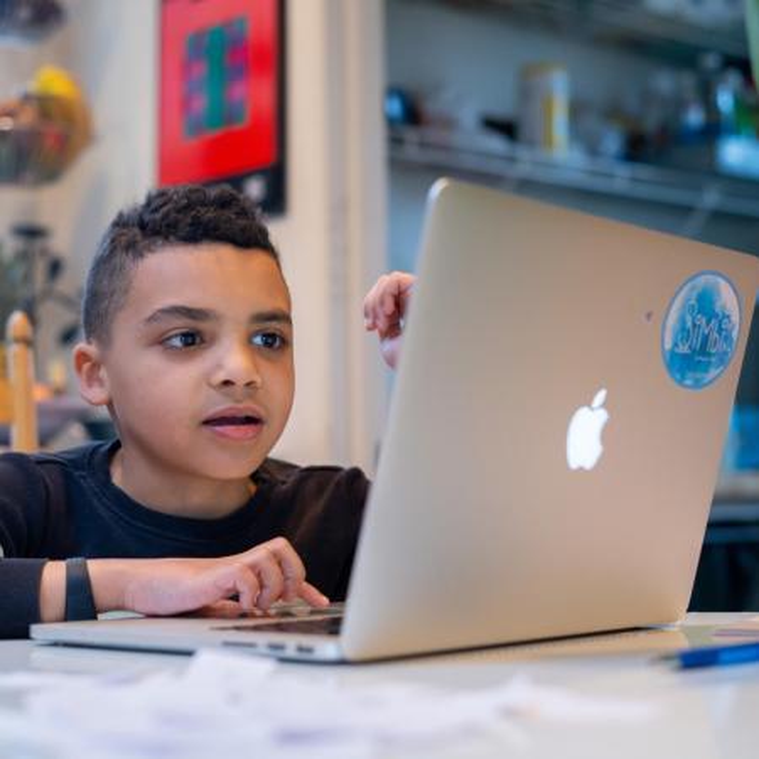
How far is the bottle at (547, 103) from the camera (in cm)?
341.0
